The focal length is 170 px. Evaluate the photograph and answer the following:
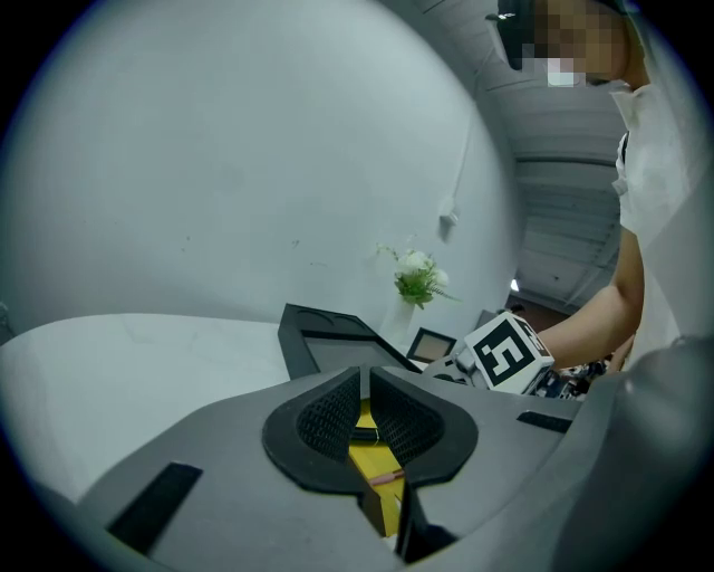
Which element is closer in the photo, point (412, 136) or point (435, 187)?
point (412, 136)

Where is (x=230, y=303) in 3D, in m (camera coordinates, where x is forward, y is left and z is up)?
(0.345, 0.310, -0.041)

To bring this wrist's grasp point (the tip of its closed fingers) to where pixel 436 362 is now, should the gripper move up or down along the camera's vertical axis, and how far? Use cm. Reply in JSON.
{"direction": "down", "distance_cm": 6.1}

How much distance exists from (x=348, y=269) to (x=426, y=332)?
313mm

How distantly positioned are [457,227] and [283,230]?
76.2cm

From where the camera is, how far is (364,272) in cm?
52.2

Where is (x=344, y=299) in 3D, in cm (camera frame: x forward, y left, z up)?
(51.3, 4.9, -4.2)

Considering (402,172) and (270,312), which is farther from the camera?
(402,172)

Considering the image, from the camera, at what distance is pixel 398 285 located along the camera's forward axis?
44.8 cm

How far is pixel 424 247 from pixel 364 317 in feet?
1.189

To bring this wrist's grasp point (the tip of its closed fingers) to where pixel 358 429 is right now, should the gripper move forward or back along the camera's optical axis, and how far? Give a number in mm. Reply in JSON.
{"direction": "forward", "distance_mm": 65}

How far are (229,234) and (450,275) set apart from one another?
895mm

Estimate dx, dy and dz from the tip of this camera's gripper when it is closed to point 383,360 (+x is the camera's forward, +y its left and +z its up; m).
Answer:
(0.202, -0.037, -0.091)

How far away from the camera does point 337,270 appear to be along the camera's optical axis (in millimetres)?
475

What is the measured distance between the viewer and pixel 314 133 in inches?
12.82

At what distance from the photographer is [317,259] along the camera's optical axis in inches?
17.15

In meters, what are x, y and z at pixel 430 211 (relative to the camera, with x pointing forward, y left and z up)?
(0.601, -0.273, 0.292)

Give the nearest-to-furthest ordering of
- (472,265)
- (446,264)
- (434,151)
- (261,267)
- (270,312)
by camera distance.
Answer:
(261,267), (270,312), (434,151), (446,264), (472,265)

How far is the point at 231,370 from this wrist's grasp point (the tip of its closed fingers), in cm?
24.1

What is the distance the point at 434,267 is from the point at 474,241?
0.709 metres

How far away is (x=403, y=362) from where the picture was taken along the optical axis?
320 mm

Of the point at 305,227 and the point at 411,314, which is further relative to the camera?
the point at 411,314

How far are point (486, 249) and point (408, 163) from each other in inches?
35.15

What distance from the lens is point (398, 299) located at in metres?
0.464

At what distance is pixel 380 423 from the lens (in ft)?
0.282

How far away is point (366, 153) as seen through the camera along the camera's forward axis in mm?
410

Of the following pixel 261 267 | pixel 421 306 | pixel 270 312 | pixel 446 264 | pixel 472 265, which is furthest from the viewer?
pixel 472 265
